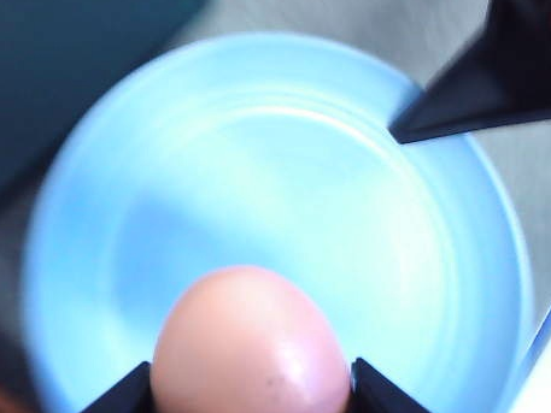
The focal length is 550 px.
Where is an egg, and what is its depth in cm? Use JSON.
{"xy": [250, 372], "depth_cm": 9.9}
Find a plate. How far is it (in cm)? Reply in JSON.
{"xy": [244, 149], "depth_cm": 27.7}
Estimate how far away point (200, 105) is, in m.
0.274
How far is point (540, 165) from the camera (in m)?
0.337
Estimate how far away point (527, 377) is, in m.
0.298
